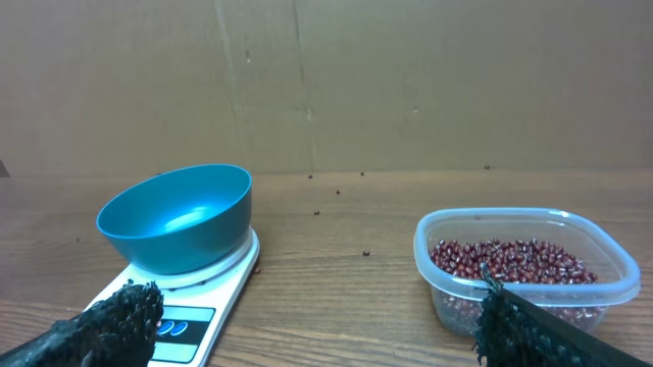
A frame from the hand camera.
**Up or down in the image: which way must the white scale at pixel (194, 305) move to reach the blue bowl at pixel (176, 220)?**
up

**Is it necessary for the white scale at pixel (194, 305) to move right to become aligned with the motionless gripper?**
yep

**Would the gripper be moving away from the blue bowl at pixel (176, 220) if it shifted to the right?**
yep

